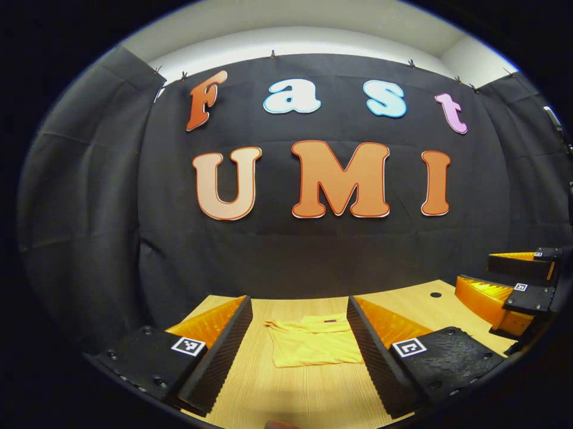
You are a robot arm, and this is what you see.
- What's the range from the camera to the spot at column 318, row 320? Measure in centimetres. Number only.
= 55.3
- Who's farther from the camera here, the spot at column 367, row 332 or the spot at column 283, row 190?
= spot at column 283, row 190
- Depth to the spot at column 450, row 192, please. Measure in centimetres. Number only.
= 63.0
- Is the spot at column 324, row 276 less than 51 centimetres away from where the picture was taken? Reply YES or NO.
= NO
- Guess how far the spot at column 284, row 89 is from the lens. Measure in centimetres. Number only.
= 71.9
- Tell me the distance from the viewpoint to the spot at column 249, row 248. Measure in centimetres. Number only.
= 76.5
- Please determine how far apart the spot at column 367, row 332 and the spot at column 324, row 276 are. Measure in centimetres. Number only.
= 69.6
